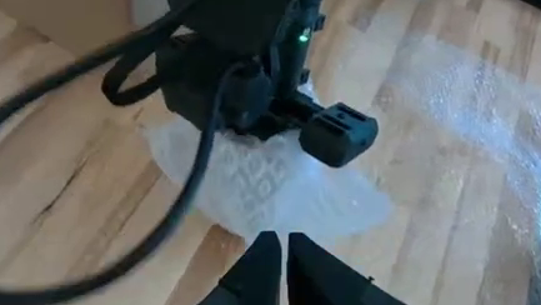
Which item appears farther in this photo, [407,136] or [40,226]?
[407,136]

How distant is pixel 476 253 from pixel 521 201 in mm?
95

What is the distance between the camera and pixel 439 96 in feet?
1.720

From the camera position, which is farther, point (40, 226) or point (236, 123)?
point (40, 226)

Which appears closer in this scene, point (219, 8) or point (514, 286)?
point (219, 8)

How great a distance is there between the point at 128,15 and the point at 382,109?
0.994 ft

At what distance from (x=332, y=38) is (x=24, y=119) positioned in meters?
0.374

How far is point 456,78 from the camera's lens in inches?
21.48

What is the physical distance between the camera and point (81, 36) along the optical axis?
1.341ft

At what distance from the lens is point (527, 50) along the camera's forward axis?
23.50 inches

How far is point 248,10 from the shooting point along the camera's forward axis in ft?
0.640

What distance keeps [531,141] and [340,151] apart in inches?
14.51

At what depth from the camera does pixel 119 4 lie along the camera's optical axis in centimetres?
33.9

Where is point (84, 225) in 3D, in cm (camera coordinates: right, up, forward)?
(-17.2, -6.7, 36.0)

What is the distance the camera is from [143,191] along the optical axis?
38.7 cm

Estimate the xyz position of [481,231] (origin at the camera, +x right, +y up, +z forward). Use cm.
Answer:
(22.7, -8.6, 44.2)

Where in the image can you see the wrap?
[270,198]

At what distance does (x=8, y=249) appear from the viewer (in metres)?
0.336
